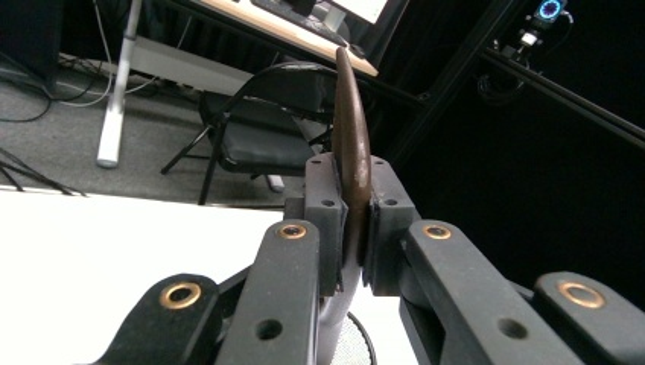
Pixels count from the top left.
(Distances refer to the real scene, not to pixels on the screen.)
Euclidean point (87,190)–point (394,128):
1.224m.
camera-to-point (22,69) distance:
1.275m.
point (87,190) depth from viewpoint:
1.134m.
